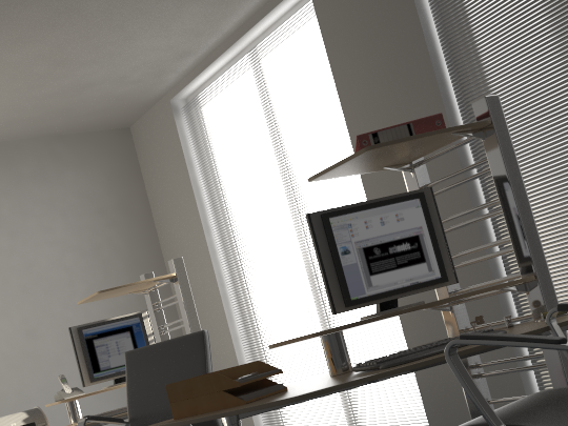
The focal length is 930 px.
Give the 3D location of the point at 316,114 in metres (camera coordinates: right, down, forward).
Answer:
(0.20, -0.63, 6.08)

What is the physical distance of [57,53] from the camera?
587cm

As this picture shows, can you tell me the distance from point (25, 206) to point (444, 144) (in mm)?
4553

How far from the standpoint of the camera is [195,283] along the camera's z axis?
742 centimetres

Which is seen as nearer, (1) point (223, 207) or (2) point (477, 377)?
(2) point (477, 377)

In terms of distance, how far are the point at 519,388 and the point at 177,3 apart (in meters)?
2.95

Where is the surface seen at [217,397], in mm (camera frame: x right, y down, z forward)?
(-207, 570, 2852)

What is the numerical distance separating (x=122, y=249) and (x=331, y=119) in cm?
265

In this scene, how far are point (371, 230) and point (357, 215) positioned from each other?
0.08 m

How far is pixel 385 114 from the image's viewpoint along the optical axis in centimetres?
524

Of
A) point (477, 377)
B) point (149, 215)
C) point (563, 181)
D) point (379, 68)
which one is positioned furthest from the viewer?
point (149, 215)

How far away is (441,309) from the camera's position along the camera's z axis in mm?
3731

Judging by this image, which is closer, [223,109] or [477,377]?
[477,377]

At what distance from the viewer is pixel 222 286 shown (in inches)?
281

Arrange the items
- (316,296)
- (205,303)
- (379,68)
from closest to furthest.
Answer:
(379,68)
(316,296)
(205,303)

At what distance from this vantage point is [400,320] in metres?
5.38

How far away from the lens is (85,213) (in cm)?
756

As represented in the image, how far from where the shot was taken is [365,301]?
3339 mm

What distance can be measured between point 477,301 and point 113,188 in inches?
151

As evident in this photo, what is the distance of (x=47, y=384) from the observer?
704 cm

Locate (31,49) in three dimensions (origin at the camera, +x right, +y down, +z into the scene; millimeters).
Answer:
(-1539, -988, 5698)

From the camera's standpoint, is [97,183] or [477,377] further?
[97,183]

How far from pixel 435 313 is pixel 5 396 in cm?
349
